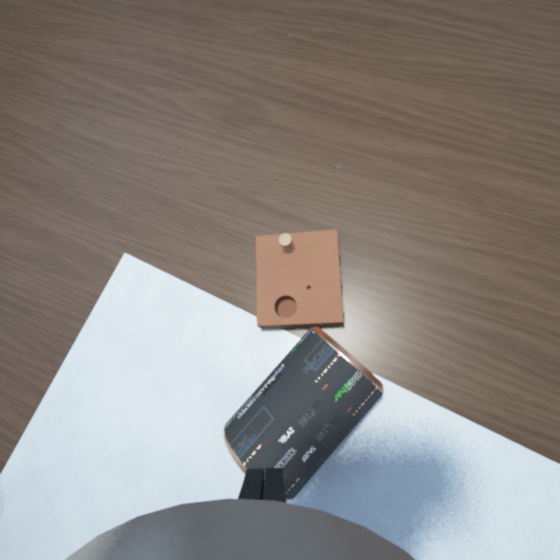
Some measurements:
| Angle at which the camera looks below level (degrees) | 74 |
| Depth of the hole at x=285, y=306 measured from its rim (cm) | 1.7 |
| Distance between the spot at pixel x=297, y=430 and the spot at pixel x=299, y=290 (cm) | 11.7 |
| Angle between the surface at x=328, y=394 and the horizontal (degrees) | 11 |
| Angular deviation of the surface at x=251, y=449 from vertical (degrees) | 78 |
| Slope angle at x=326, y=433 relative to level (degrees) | 39 |
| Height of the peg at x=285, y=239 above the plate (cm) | 2.3 |
